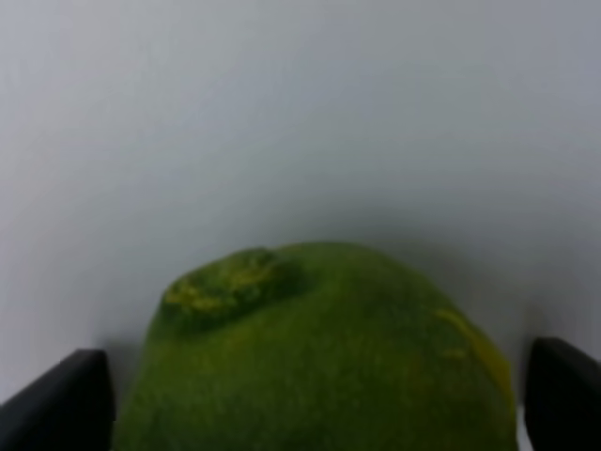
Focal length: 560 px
Q: How far off is the spot at (519,187) from whoever took this picture? [m]
A: 0.118 metres
Q: In this picture, how far from the camera is the spot at (70,276)? [m]
A: 0.124 metres
Q: What's the range from the camera to the spot at (181,253)? [m]
A: 0.121 metres
